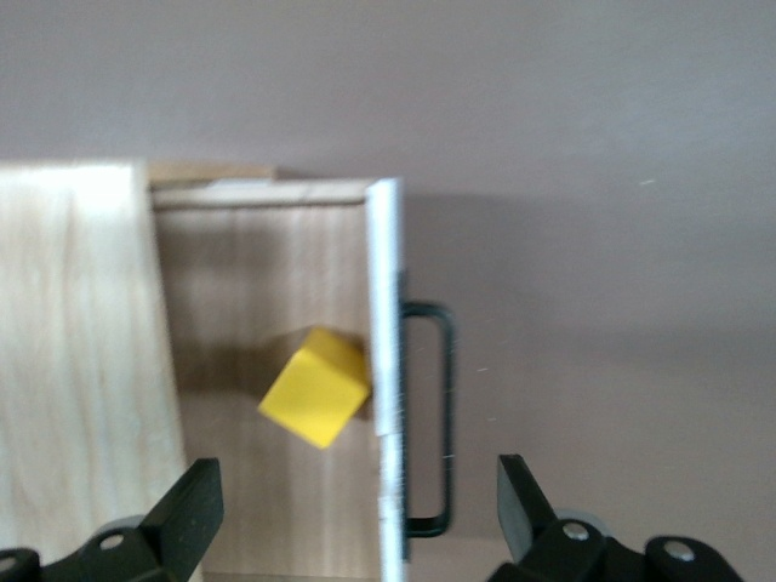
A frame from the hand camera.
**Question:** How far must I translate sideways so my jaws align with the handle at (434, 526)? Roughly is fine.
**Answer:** 4 centimeters to the right

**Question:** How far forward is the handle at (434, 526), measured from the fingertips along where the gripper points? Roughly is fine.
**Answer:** ~13 centimeters

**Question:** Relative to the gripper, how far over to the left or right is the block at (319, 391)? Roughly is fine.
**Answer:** 3 centimeters to the left

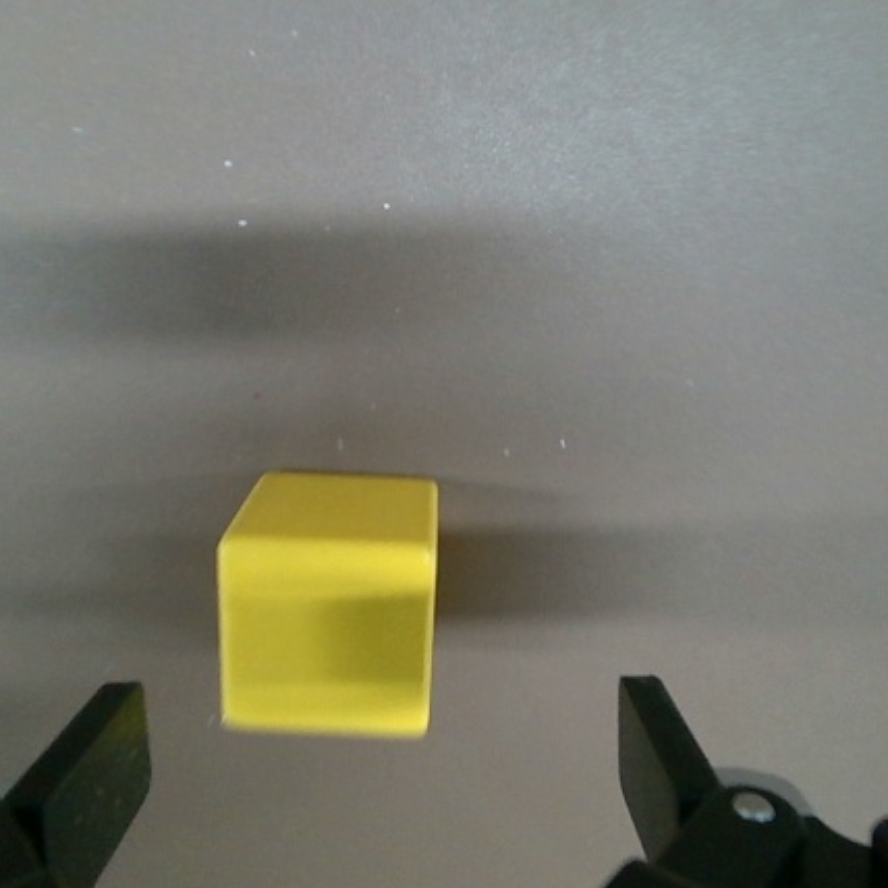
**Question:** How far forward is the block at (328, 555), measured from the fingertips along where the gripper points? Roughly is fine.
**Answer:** ~2 centimeters

